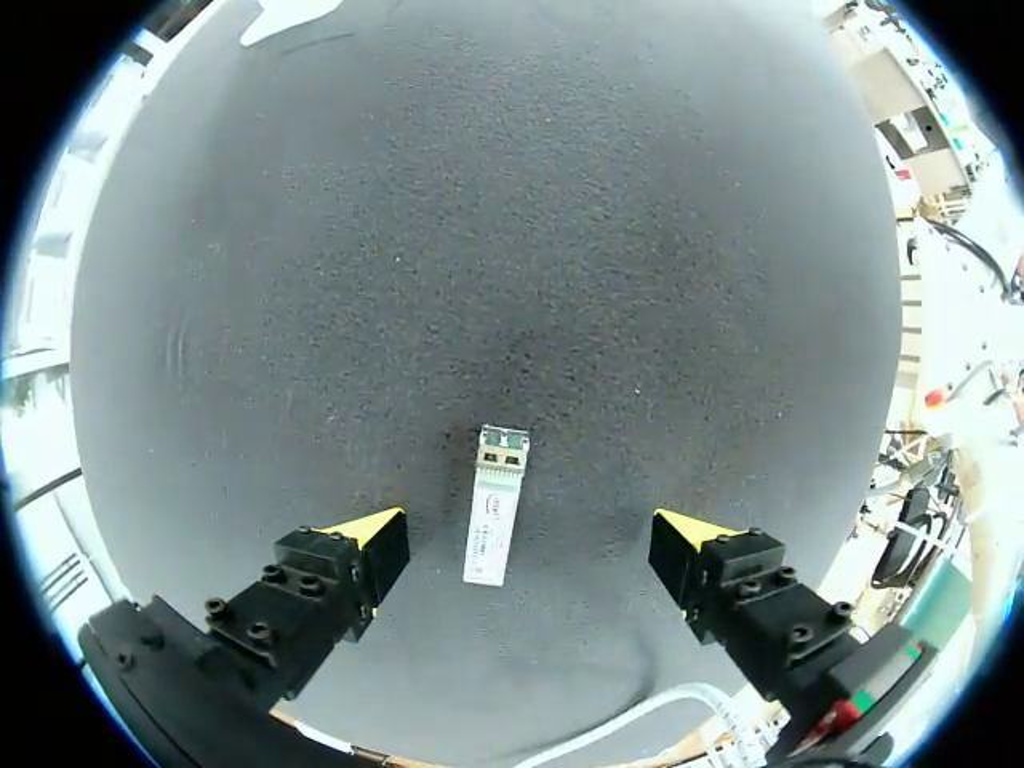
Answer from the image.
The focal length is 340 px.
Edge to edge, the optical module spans 0.013 metres.
